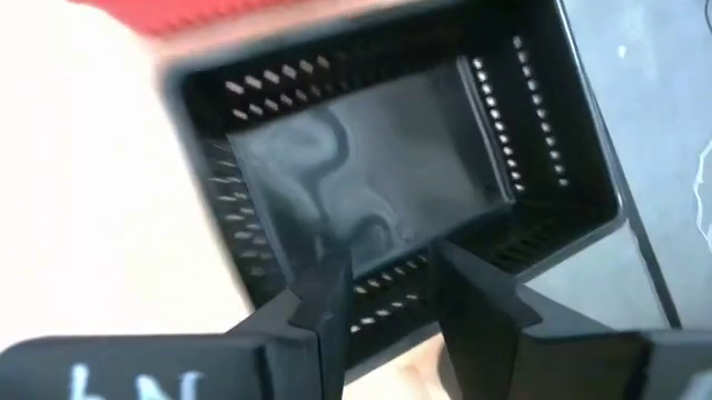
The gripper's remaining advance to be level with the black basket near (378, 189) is 20.7 cm.
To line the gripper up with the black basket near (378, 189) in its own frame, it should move 1.2 cm right and 4.7 cm down.
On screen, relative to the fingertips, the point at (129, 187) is higher.
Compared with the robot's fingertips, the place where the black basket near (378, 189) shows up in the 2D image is higher.
